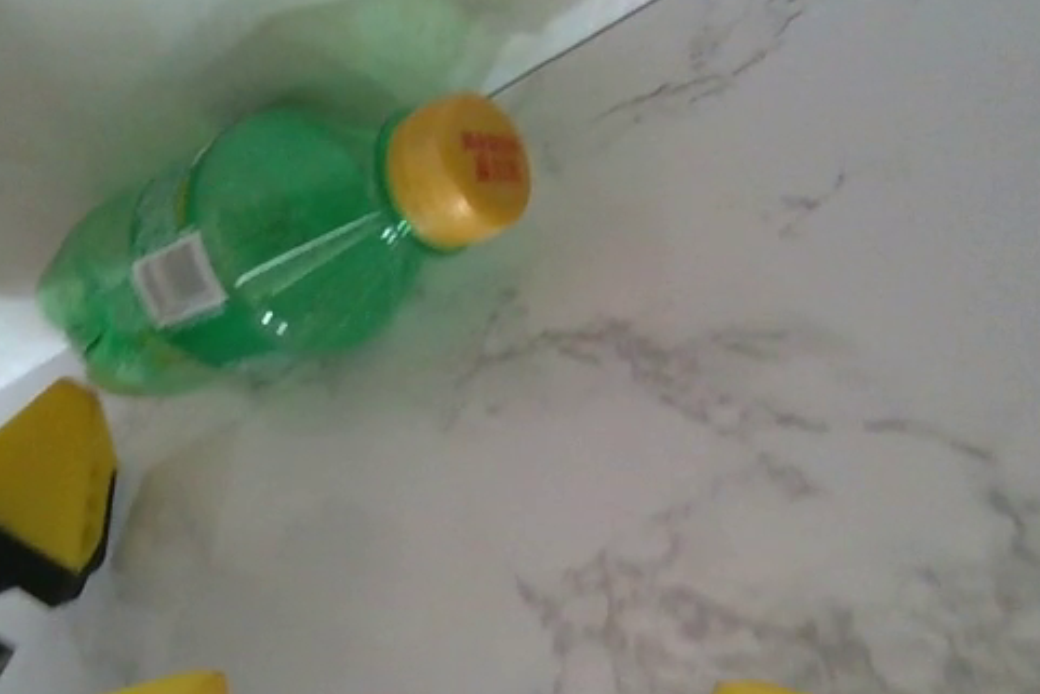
<question>Compute the depth of the bottle seen at [286, 238] in camera coordinates.</question>
<answer>189 millimetres.</answer>
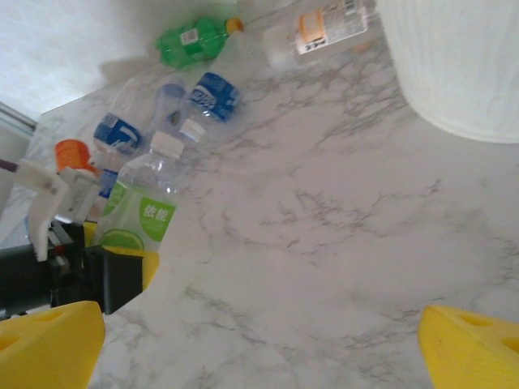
<question>Compute the depth of the cap seen at [190, 129] in camera coordinates.</question>
<answer>422 millimetres.</answer>
